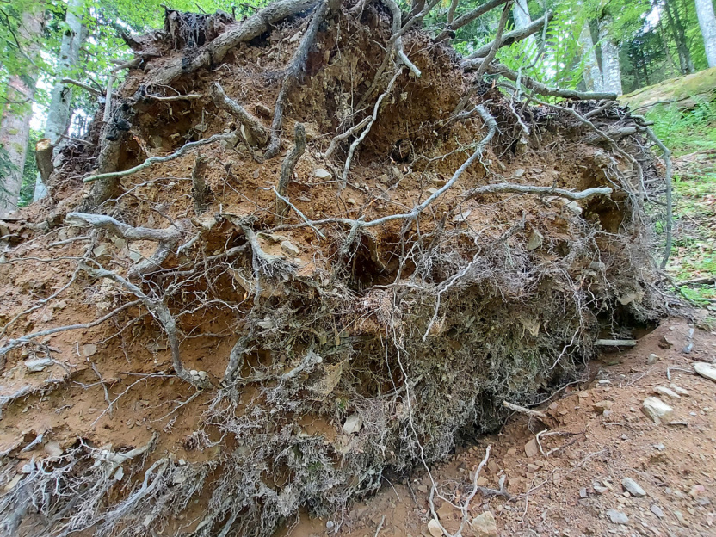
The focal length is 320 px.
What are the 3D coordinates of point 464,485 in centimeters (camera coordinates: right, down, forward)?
(64, 132, 194)

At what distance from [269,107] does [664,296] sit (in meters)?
3.07

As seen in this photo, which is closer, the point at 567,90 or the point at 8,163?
the point at 567,90

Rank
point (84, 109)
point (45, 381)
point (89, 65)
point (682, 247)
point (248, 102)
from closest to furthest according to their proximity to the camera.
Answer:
point (45, 381) < point (248, 102) < point (682, 247) < point (89, 65) < point (84, 109)

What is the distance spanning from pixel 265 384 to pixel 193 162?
1345 millimetres

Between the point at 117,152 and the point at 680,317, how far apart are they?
3.87 meters

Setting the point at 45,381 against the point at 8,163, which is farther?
the point at 8,163

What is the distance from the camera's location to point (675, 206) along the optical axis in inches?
134

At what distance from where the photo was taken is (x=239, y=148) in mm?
1808

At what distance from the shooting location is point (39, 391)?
153 centimetres

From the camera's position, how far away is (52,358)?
157 cm

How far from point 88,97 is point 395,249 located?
6.19 meters

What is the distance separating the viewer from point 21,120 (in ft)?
16.6

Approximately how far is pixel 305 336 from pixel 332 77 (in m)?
1.69

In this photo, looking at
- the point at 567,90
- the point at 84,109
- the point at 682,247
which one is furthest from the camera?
the point at 84,109

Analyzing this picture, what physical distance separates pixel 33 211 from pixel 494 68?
11.8 ft

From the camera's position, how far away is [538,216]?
2.13 m

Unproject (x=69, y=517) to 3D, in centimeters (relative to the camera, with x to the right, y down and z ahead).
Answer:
(-134, 115, 143)

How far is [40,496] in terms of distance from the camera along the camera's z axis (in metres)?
1.41

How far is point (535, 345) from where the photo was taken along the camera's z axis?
2.24 metres

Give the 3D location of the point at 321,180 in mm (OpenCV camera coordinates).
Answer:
(-218, -511, 1877)

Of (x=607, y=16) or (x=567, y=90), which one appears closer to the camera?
(x=567, y=90)

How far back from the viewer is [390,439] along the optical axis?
1953 millimetres
